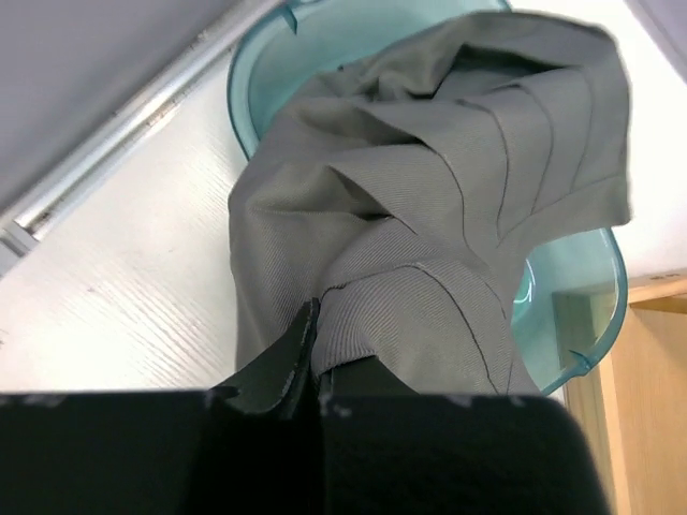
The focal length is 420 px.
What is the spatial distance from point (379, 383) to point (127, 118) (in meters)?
0.376

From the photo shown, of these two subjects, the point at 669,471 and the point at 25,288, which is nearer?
the point at 25,288

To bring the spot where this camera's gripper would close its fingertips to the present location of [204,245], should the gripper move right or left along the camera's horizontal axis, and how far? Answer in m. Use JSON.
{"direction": "left", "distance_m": 0.116}

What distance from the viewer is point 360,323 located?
111mm

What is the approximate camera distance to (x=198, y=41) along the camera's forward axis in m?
0.374

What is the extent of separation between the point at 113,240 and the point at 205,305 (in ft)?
0.310

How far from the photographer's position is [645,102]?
49.4 centimetres

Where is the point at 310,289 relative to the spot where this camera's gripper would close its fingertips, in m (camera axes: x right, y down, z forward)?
(-0.006, -0.007, 0.006)

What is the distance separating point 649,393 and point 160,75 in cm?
60.8

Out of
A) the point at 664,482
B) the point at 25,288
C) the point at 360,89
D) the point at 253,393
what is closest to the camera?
the point at 253,393

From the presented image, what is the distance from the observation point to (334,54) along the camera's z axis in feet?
1.150

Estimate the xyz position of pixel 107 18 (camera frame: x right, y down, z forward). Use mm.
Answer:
(-162, -169, 289)

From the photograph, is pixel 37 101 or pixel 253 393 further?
pixel 37 101

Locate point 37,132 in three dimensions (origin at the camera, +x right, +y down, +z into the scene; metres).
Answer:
(-0.233, -0.099, 0.319)

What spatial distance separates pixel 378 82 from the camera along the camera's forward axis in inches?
9.16

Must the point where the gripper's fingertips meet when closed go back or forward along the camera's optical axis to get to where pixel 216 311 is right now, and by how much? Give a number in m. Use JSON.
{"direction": "forward", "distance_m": 0.224}

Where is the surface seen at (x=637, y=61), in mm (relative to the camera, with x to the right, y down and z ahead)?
(351, -238, 494)

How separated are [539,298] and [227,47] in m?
0.391

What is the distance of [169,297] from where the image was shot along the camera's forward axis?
36.5cm

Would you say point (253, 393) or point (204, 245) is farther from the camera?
point (204, 245)

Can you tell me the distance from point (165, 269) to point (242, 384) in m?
0.318

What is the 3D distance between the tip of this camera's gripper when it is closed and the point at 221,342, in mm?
252

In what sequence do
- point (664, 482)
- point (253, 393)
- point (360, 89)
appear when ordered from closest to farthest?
point (253, 393), point (360, 89), point (664, 482)

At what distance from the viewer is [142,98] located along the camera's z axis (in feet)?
1.201

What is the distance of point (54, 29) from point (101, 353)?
24.1cm

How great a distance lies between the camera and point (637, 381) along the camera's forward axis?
0.471 m

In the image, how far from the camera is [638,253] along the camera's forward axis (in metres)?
0.481
